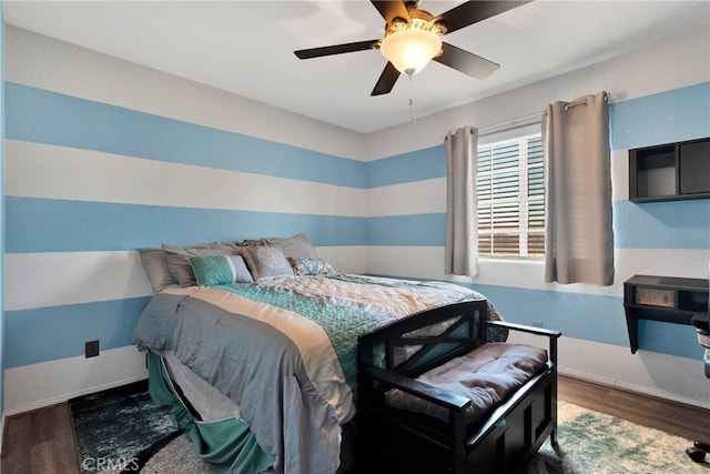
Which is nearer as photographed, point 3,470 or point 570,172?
point 3,470

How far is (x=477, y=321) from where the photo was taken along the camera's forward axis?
2156mm

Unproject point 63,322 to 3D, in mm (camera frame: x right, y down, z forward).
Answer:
(-2020, 592, 2385)

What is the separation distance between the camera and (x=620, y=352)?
2.60 metres

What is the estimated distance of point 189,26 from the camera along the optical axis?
7.38ft

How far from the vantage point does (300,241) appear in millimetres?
3465

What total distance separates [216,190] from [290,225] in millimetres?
853

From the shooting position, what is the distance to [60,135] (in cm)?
240

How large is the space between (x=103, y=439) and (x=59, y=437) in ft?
0.89

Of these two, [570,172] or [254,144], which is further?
[254,144]

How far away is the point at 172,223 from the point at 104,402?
1.37 m

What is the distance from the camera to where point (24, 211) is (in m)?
2.26

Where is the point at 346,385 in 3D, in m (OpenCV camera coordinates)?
(-0.03, 0.60, 1.38)

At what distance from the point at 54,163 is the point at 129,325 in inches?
49.7

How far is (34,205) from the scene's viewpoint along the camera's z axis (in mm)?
2297

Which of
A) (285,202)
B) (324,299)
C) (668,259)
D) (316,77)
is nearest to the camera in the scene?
(324,299)

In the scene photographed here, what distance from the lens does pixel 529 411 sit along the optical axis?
5.34 ft

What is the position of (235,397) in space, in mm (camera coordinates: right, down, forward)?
(-531, 716, 1530)

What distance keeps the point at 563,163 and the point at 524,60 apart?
0.87 meters

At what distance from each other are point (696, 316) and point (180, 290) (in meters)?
2.94

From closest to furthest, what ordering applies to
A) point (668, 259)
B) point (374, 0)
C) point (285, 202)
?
point (374, 0)
point (668, 259)
point (285, 202)

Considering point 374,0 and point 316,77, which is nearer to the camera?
point 374,0

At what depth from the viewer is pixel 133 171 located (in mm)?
2695
